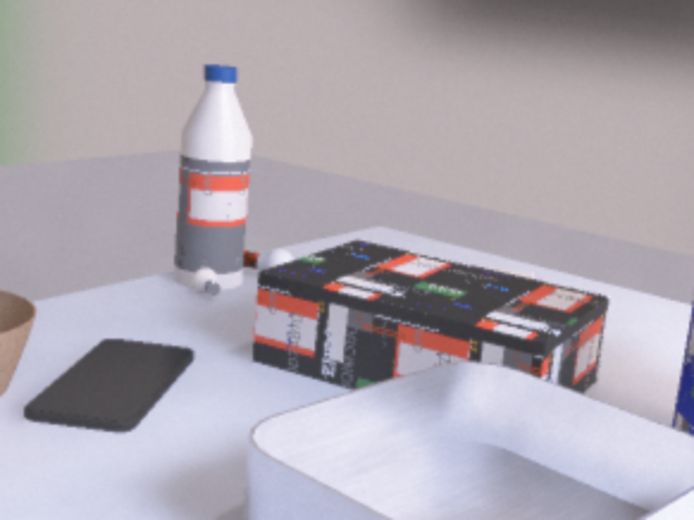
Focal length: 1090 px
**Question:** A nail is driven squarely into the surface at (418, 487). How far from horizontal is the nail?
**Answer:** 90°

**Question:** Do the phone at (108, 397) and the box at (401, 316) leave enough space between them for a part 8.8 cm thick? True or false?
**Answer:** False

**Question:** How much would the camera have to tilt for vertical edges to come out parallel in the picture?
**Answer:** 15°

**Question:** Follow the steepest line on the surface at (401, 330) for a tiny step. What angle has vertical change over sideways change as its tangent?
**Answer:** 90°

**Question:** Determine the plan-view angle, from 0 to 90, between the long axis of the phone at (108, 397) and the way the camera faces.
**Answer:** 7°

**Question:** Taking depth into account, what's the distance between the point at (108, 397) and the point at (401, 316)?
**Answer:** 20.7 cm

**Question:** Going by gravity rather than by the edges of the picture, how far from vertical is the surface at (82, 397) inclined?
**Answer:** 90°

